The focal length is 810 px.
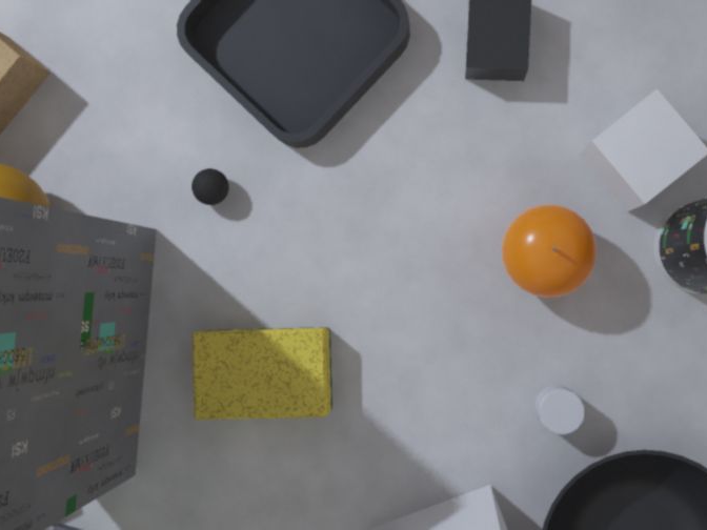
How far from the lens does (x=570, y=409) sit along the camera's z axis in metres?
0.582

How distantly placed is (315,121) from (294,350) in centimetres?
17.9

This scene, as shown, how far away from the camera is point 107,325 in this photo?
1.877 ft

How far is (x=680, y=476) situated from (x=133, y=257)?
0.430 meters

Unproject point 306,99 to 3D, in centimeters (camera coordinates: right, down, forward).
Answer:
(-3.6, -12.9, 63.7)

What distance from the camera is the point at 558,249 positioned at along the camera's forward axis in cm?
55.4

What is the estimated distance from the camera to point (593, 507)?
0.602 metres

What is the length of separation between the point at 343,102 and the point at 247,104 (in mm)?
73

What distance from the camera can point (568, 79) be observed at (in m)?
0.618

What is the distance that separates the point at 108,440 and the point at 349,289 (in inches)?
8.13

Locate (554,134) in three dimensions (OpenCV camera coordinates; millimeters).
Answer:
(154, -100, 618)

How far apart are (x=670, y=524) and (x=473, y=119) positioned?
0.338 metres

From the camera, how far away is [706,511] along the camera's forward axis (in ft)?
1.908

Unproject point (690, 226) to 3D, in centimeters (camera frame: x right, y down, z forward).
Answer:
(21.8, -2.5, 51.8)

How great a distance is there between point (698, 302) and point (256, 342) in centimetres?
33.2

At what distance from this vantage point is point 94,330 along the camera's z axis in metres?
0.551

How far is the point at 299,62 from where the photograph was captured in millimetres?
639

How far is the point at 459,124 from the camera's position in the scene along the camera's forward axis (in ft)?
2.054
